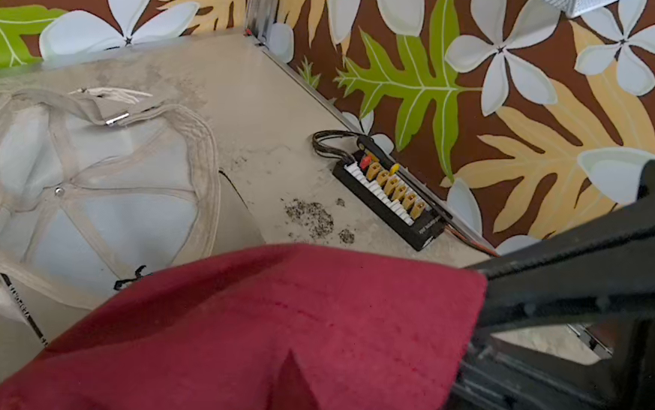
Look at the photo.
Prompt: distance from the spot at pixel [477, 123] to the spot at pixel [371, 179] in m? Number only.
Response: 0.158

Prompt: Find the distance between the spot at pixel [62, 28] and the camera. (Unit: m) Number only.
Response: 0.628

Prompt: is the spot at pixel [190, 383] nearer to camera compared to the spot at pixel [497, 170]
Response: Yes.

